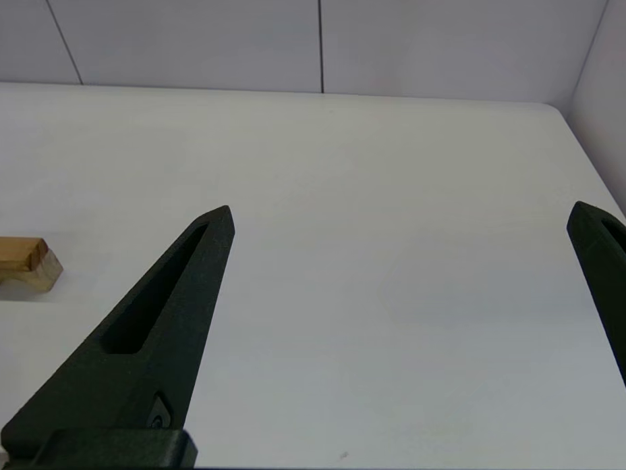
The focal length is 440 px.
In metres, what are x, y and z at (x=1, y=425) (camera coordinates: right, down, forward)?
(-0.209, 0.129, 0.316)

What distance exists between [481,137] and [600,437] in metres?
0.425

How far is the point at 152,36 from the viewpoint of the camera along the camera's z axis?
68.0 cm

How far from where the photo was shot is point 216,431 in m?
0.304

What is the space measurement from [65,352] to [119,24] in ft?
1.703

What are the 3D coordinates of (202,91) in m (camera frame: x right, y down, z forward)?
(-0.179, -0.234, 0.734)

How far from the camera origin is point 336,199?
49.6cm

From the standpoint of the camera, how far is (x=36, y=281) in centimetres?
40.4

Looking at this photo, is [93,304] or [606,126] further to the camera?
[606,126]

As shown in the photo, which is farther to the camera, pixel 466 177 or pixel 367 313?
pixel 466 177

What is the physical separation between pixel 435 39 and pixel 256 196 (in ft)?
1.198

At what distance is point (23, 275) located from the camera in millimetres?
398

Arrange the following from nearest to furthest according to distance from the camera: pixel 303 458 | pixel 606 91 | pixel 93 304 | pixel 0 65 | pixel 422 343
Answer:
pixel 303 458
pixel 422 343
pixel 93 304
pixel 606 91
pixel 0 65

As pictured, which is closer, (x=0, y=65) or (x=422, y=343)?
(x=422, y=343)

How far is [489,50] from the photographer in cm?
62.7

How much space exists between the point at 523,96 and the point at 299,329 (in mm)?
555

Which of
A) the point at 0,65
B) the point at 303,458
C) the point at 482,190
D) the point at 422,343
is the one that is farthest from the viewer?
the point at 0,65

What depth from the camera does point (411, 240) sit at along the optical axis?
440 millimetres

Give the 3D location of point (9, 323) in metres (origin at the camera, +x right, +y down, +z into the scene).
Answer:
(-0.249, 0.073, 0.386)

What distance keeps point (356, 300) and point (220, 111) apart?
418 millimetres

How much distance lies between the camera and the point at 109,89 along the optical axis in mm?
746

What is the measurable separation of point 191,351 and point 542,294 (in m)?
0.368

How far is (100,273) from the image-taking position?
1.397 ft
